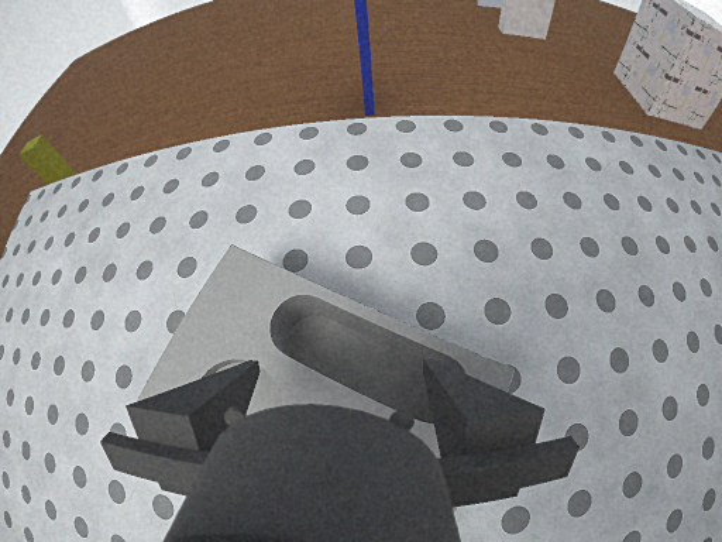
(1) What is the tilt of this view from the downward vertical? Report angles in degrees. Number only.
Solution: 27
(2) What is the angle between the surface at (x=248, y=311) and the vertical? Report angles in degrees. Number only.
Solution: 90
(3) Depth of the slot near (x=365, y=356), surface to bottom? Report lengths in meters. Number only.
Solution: 0.032
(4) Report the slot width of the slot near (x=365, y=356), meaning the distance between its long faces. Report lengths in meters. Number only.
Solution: 0.033
